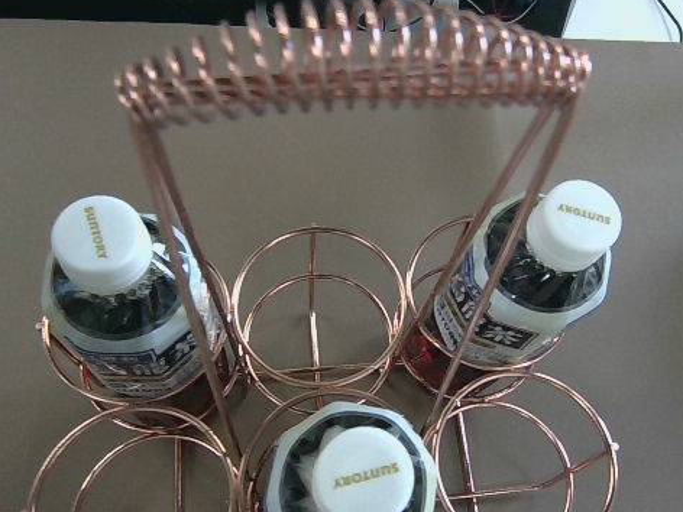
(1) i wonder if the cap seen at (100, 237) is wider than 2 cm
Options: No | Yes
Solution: Yes
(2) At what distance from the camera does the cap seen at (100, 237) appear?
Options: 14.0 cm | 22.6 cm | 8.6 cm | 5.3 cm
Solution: 22.6 cm
